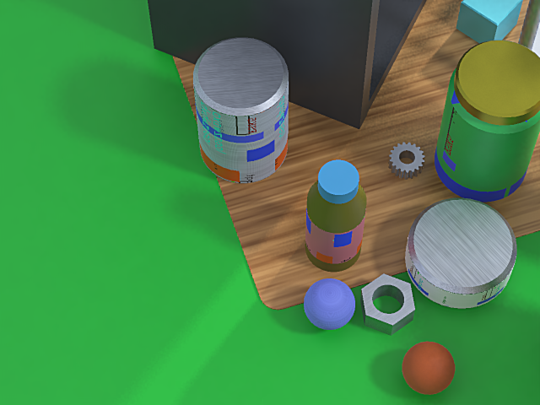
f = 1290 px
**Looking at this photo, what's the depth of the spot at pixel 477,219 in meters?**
1.019 metres.

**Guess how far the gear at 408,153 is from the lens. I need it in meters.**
1.083 metres.

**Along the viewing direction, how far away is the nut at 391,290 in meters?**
1.017 metres.

